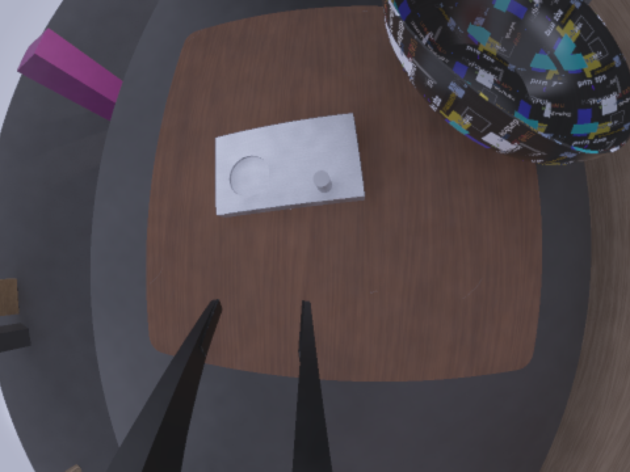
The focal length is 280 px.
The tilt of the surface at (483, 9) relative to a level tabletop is 54°.
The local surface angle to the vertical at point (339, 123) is 90°.
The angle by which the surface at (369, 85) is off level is 0°.
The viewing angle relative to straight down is 9°.
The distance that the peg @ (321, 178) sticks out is 2.1 cm.
